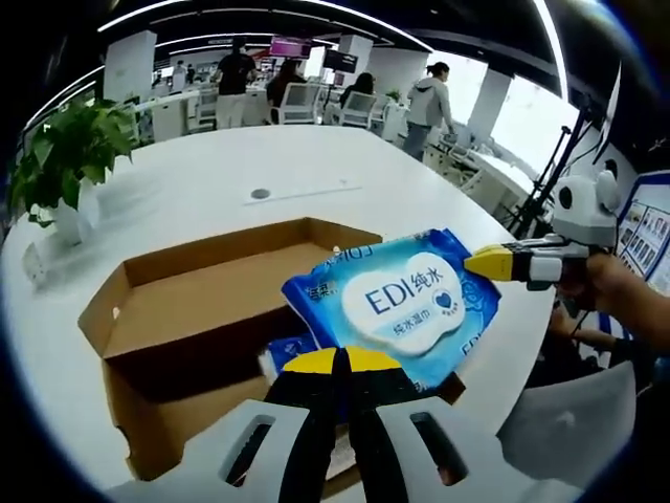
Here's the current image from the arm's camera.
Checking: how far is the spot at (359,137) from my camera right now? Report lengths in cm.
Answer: 92.0 centimeters
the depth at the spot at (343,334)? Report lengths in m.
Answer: 0.121 meters
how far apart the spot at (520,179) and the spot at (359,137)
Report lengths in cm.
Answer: 208.2 centimeters
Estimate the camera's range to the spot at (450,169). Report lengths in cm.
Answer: 351.5 centimeters
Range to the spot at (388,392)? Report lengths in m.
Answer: 0.068 meters
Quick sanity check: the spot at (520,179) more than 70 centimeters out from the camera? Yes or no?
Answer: yes
